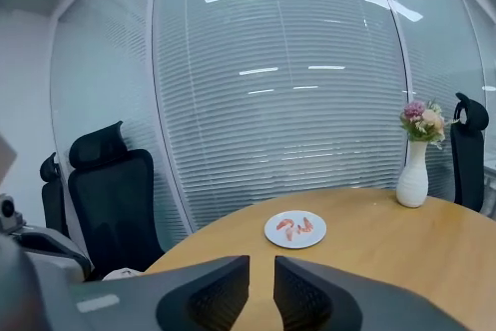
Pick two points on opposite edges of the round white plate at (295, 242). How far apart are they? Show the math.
Actual size: about 15.0 cm
Edge pixels: (264, 229), (325, 229)
Size in the image = 325 - 264 = 61 px
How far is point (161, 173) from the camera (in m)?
0.607
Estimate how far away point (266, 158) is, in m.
0.582
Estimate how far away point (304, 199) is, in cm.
49.6
